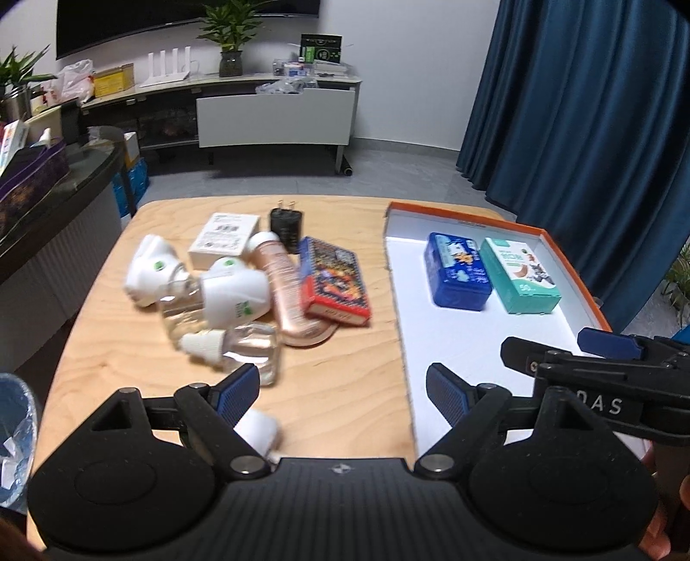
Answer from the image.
Q1. I want to know how far the red card box @ (337, 283) is from the black charger @ (285, 227).
Options: 22.4 cm | 14.4 cm | 9.3 cm | 6.0 cm
A1. 9.3 cm

Q2. Please determine whether the wooden table @ (345, 414) is closer to the camera than pixel (327, 64).
Options: No | Yes
A2. Yes

Q3. Along the viewing direction, how far away is the pink tube @ (286, 294)?
Options: 27.2 cm | 12.7 cm
A3. 27.2 cm

Q4. Which is further into the scene, pixel (180, 334) or the black charger @ (285, 227)?
Options: the black charger @ (285, 227) | pixel (180, 334)
A4. the black charger @ (285, 227)

